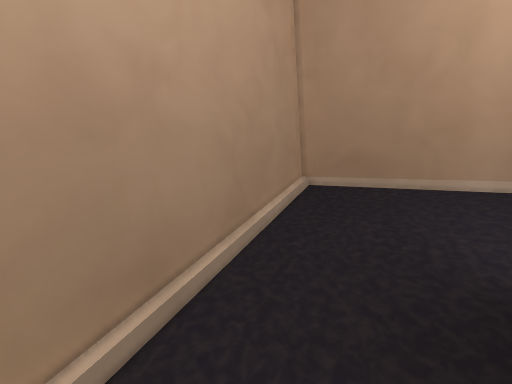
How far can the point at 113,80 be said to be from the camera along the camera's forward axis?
76.5 centimetres

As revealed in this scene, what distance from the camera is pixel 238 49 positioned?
135.8cm

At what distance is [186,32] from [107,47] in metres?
0.394

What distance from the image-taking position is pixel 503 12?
1.491 metres

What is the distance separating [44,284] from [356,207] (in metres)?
1.751

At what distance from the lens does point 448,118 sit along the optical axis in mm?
1774

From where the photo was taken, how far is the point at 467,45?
161.0cm

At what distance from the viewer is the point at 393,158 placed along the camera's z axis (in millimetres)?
2024

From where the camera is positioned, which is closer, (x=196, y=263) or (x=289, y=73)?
(x=196, y=263)

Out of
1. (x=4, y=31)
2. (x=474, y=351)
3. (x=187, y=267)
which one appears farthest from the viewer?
(x=187, y=267)

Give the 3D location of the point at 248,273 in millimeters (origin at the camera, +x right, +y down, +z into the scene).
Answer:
(-37, 397, 1164)

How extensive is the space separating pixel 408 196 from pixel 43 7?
221.8 cm

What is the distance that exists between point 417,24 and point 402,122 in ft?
2.195

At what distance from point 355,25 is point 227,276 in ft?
6.773

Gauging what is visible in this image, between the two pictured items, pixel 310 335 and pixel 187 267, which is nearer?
pixel 310 335

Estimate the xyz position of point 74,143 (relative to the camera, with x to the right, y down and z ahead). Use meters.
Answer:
(-0.516, -0.138, 0.680)

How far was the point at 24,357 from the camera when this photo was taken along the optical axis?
2.000 feet

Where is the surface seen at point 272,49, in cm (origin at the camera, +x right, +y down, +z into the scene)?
(11.9, -103.1, 172.9)

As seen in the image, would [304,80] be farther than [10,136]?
Yes

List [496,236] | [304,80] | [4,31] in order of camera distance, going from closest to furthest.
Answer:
[4,31]
[496,236]
[304,80]

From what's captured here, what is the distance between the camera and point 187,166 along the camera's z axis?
1065 mm

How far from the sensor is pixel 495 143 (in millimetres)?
1694

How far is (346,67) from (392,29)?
0.377m
